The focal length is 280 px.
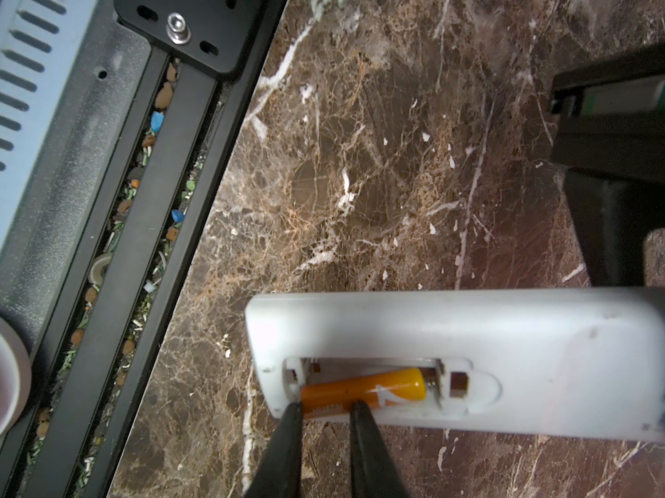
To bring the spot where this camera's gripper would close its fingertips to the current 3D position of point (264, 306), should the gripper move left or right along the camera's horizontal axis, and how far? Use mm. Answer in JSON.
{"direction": "left", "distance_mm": 19}

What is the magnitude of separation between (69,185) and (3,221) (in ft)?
0.119

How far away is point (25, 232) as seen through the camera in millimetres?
153

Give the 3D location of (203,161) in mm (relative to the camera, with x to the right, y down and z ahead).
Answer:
(-85, -54, 182)

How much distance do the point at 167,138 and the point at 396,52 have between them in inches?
6.96

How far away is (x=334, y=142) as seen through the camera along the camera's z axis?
207 millimetres

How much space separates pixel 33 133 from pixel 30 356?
0.390 ft

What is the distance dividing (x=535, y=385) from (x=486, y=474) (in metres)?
0.256

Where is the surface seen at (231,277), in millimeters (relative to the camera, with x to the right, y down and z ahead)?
(-69, 19, 189)

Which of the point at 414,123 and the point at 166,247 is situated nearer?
the point at 166,247

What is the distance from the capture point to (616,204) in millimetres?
81

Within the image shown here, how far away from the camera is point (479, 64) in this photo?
9.60 inches

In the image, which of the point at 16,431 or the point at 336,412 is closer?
the point at 336,412

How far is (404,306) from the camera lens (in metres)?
0.088

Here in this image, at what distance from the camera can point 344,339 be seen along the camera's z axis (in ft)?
0.285

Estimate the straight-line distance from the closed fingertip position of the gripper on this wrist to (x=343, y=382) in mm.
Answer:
13

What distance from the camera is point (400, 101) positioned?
0.222 m

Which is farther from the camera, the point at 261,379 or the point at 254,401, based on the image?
the point at 254,401

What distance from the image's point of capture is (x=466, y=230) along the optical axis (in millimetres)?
245

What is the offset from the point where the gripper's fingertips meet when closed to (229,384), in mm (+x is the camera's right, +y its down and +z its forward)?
(-68, 35, 97)

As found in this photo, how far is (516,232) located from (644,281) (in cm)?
19.1

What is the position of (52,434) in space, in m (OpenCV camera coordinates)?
(-0.170, 0.106, 0.160)

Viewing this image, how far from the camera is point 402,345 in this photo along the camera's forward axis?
0.280 feet

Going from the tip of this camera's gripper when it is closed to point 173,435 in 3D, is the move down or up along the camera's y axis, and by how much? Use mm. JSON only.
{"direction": "down", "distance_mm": 64}

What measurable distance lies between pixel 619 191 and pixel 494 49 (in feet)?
0.752
